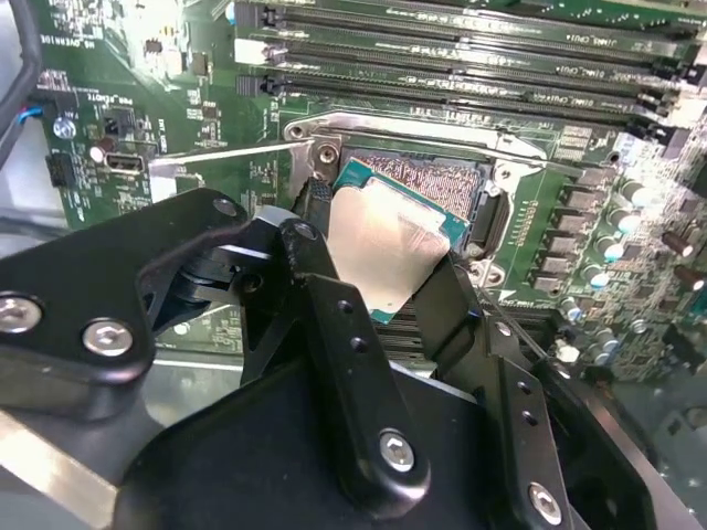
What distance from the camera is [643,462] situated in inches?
3.53

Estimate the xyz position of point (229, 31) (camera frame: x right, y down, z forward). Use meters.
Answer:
(-0.042, -0.079, 0.148)

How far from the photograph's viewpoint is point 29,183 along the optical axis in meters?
0.191

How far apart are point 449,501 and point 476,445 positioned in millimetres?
16

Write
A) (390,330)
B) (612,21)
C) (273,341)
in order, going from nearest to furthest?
1. (273,341)
2. (612,21)
3. (390,330)

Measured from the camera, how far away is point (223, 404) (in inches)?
2.53

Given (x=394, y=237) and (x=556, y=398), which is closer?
(x=556, y=398)

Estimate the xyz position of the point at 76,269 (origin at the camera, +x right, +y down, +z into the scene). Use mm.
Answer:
(-42, 1, 67)

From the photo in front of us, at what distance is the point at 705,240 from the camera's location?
7.58 inches

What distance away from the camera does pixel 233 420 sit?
62 millimetres

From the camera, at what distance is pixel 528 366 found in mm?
111

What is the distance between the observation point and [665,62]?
0.490 ft

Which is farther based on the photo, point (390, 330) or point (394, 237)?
point (390, 330)

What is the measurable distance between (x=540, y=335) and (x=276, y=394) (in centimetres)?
18.1

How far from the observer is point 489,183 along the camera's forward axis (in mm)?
176

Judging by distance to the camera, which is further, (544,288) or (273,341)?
(544,288)

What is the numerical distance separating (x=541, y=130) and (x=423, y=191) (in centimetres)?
5.0

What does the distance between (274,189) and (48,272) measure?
0.120m

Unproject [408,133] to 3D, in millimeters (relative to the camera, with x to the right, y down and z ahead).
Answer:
(21, -49, 165)

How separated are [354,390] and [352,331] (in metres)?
0.015

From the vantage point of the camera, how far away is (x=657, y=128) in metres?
0.153

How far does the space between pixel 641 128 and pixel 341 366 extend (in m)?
0.150

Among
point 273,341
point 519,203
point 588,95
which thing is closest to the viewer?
point 273,341
